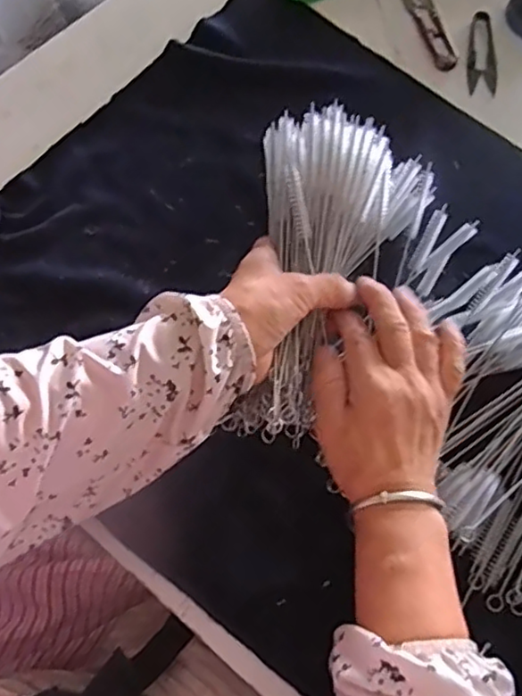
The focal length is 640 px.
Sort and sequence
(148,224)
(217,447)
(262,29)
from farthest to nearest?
(262,29) > (148,224) > (217,447)

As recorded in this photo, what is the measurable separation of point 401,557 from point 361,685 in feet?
0.227

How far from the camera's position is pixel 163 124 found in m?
0.558

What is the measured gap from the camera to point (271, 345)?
383 mm

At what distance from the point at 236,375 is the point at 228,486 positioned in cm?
12.5

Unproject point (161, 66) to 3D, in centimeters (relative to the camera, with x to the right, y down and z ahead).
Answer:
(-9.0, -25.3, 57.7)

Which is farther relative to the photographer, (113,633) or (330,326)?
(113,633)

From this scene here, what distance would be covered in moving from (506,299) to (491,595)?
8.06 inches

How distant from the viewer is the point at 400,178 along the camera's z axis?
45.8 cm

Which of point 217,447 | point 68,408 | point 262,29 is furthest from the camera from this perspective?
point 262,29

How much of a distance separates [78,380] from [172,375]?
0.165 ft

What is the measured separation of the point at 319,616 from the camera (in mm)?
410

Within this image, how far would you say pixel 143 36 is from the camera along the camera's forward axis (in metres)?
0.585

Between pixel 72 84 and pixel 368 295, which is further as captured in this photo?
pixel 72 84

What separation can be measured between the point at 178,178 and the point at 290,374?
22.8 cm

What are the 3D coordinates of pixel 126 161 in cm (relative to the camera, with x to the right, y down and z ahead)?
(-11.4, -15.7, 54.1)

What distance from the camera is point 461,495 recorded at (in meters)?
0.425

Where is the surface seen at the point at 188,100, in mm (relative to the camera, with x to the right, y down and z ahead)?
(-64, -218, 565)

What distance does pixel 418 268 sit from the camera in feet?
1.512

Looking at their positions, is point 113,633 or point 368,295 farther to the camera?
point 113,633

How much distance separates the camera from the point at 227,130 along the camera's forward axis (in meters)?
0.554

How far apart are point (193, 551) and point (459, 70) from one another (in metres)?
0.482

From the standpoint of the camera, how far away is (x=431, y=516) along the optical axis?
373 mm
